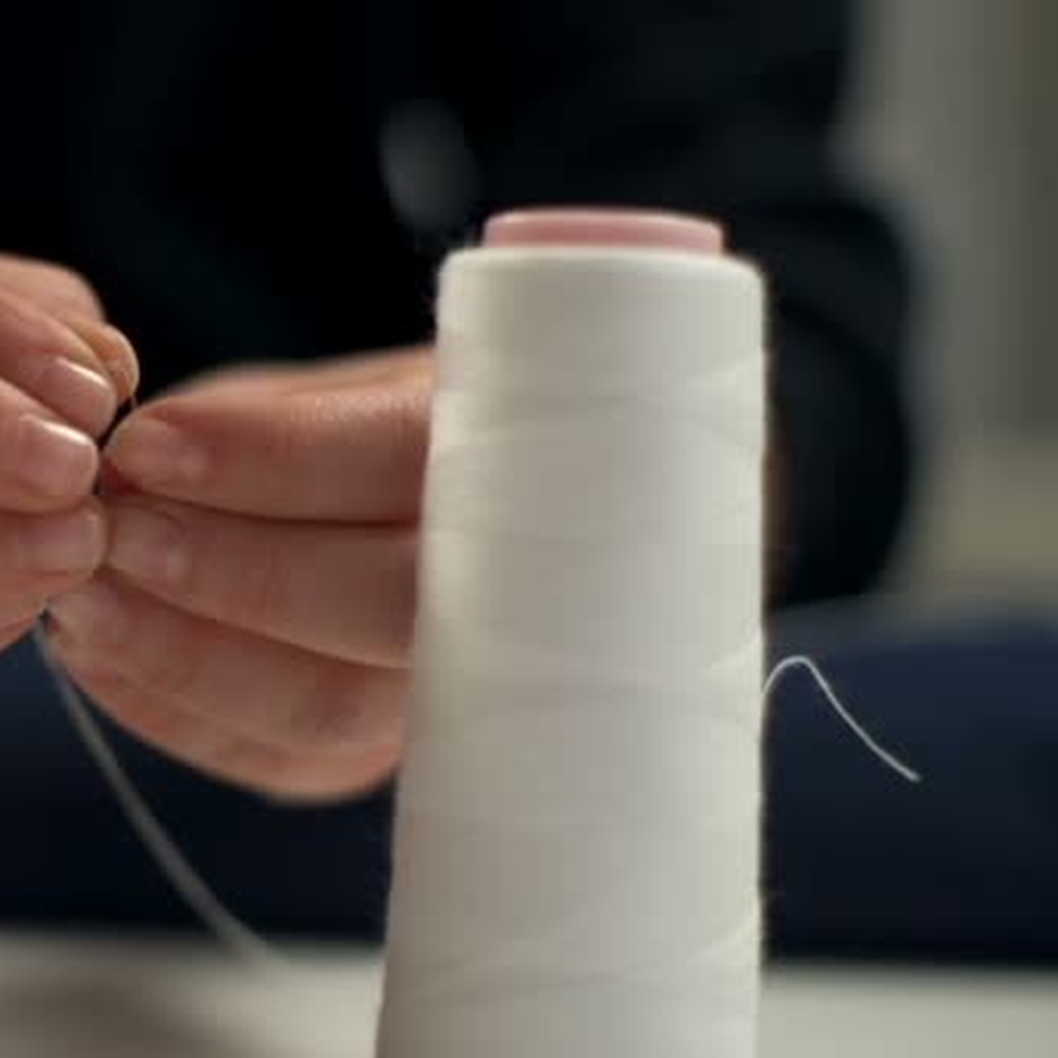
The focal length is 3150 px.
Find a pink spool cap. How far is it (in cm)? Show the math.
Pixel: (604, 230)
Edge pixels: (484, 227), (722, 233)
Apparent size = sqrt((722 - 484)^2 + (233 - 227)^2) = 238 px
Real size: about 3.1 cm
Distance from the camera = focal length * real size / apparent size = 3150 * 3.1 / 238 = 41.0 cm
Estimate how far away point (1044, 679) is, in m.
0.59
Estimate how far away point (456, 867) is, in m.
0.41
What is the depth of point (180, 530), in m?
0.42
